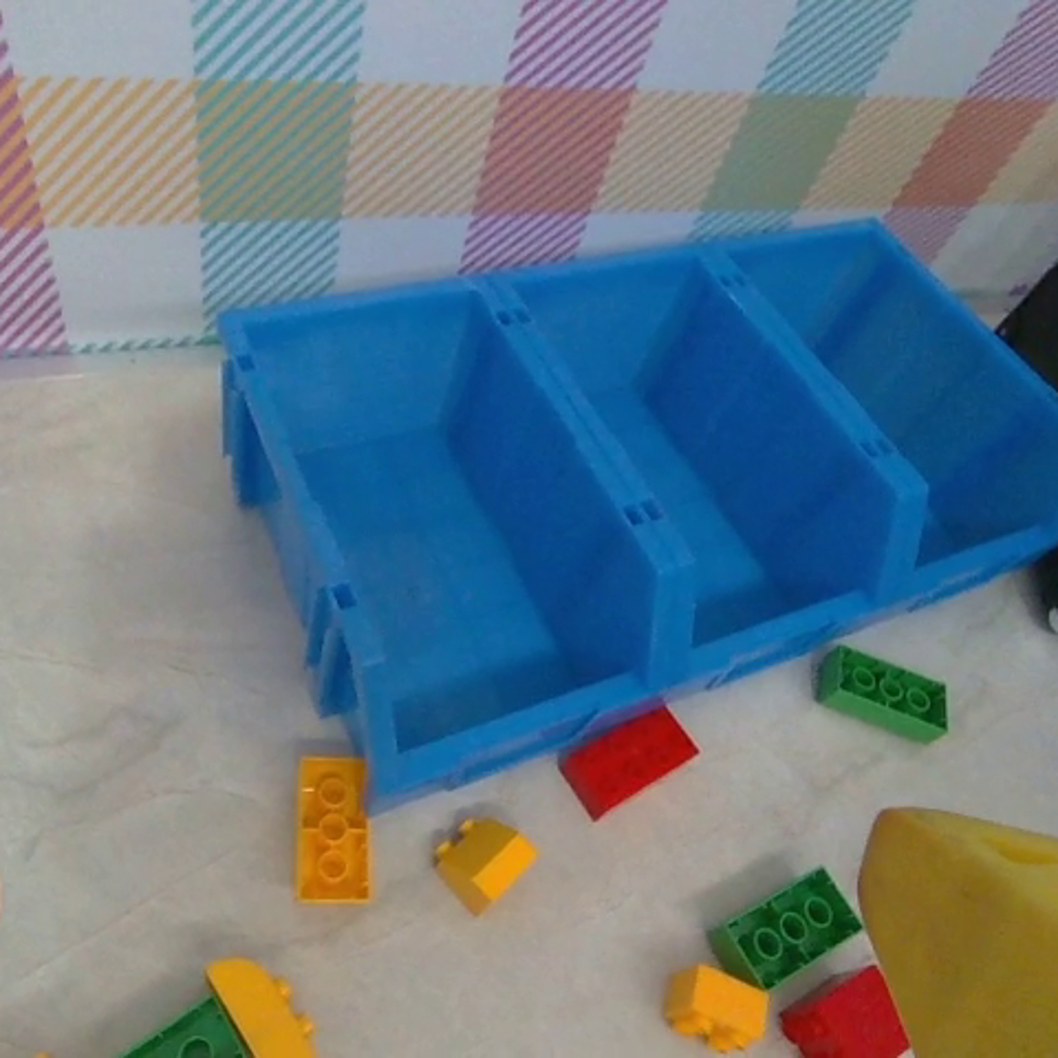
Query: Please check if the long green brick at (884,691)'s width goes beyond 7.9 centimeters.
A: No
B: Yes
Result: A
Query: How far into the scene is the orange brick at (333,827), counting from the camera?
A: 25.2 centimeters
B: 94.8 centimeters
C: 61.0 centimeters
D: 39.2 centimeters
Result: D
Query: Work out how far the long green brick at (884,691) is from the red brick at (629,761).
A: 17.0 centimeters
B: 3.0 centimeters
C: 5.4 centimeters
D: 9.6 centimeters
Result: A
